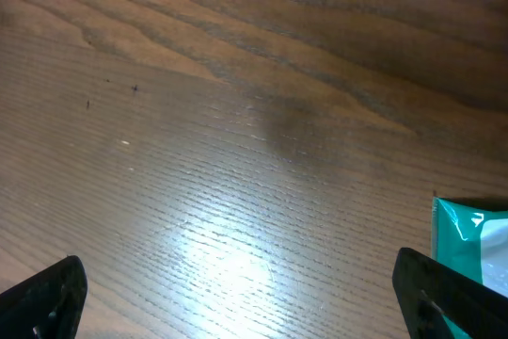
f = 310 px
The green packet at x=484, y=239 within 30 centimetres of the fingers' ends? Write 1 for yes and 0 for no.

1

